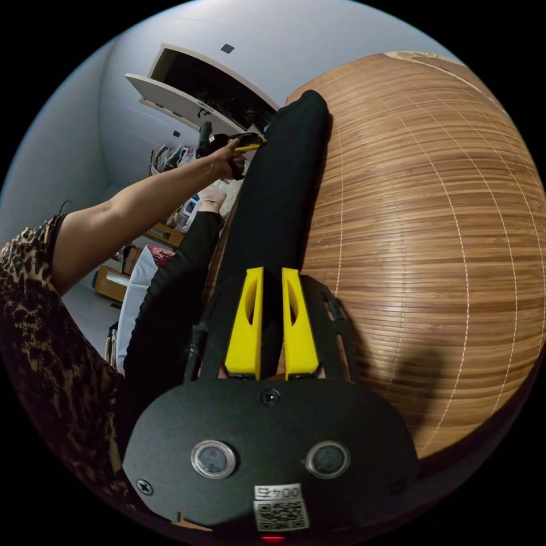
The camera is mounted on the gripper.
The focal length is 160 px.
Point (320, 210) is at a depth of 8.8 in.
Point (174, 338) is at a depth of 13.0 in.
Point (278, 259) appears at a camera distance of 8.4 in.
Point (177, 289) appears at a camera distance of 16.1 in.
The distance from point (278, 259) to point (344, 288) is 3.7 in.
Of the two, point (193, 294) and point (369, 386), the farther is point (193, 294).
